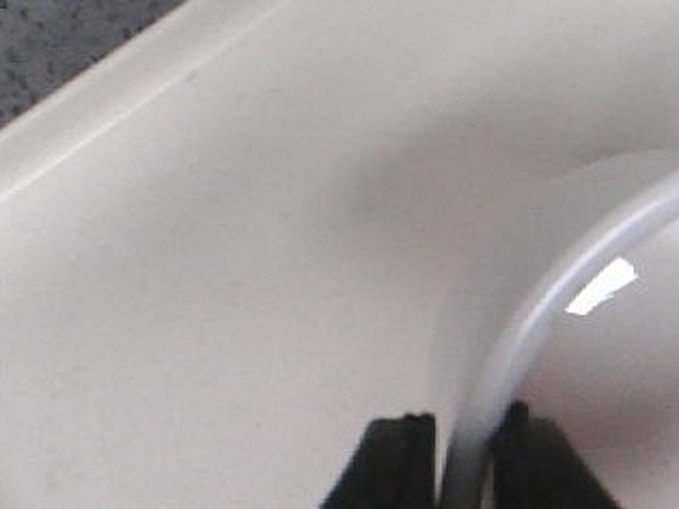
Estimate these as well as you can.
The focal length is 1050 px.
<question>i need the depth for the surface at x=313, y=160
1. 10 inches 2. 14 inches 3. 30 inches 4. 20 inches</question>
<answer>1</answer>
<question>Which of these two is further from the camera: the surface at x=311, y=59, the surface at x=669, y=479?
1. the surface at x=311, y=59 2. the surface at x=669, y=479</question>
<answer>1</answer>
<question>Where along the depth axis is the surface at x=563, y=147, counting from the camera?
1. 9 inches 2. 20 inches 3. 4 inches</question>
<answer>1</answer>
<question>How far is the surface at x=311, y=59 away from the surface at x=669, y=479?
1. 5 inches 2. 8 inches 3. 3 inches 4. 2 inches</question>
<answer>1</answer>
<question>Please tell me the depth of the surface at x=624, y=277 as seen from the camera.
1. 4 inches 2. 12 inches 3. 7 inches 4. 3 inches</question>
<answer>3</answer>
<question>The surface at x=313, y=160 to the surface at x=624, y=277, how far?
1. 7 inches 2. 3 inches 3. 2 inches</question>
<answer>2</answer>
